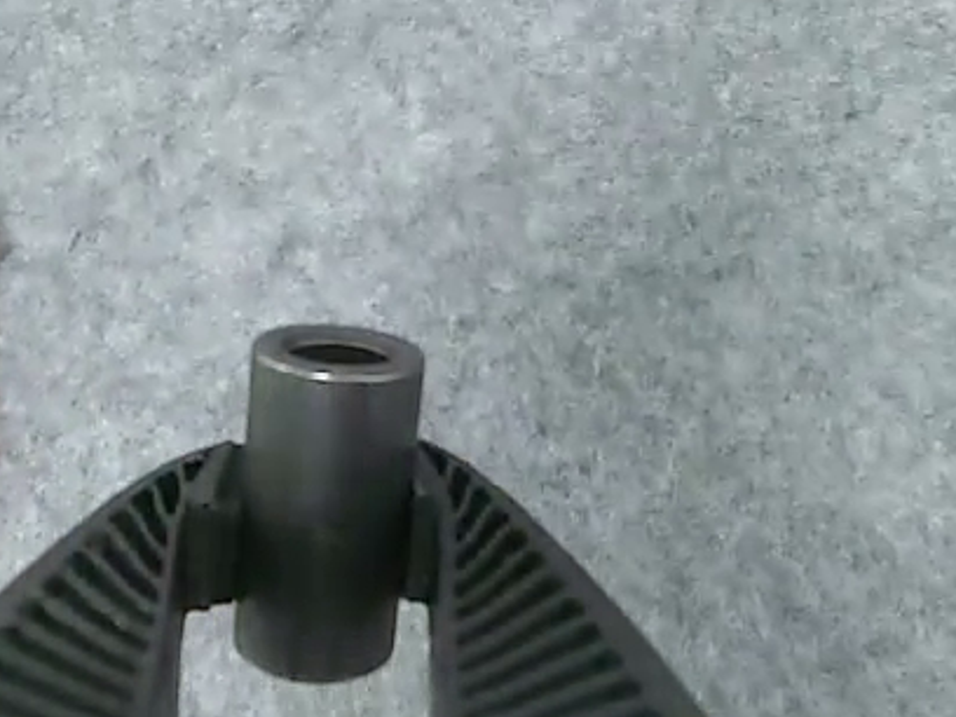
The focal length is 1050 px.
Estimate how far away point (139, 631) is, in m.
0.096
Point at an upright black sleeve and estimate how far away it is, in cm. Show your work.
Location: (331, 436)
Opposite edges: (245, 496), (408, 511)
Size in pixels = sqrt((408 - 245)^2 + (511 - 496)^2) = 164 px
Real size: about 1.9 cm
Distance = focal length * real size / size in pixels = 1050 * 1.9 / 164 = 12.2 cm
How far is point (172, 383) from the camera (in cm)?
26.9
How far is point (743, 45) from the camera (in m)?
0.279
